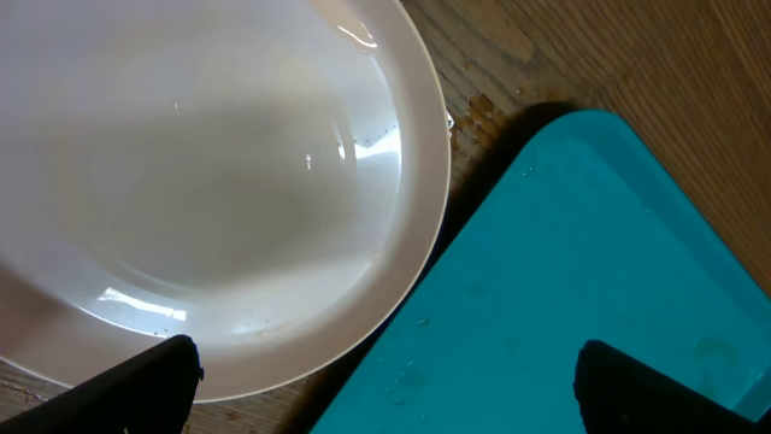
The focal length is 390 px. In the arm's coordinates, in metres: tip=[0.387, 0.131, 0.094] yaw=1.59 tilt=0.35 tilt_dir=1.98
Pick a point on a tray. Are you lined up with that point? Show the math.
Tray: at (578, 277)
Going straight down, the gripper lands at: (318, 224)
Error right in the image ≈ 0.165 m
Error up in the image ≈ -0.053 m
Image right, in the arm's axes = (cos(yaw), sin(yaw)) = (cos(1.59), sin(1.59)) = (-0.019, 1.000)
Image up, in the arm's axes = (-sin(yaw), cos(yaw)) = (-1.000, -0.019)
Move = error right * image right + error up * image up = 0.165 * (-0.019, 1.000) + (-0.053) * (-1.000, -0.019) = (0.050, 0.166) m
New position = tip + move = (0.387, 0.131) + (0.050, 0.166) = (0.437, 0.297) m
Distance to move = sqrt(0.050^2 + 0.166^2) = 0.173 m
Lined up (within 0.02 m)? 0.173 >= 0.02, so no
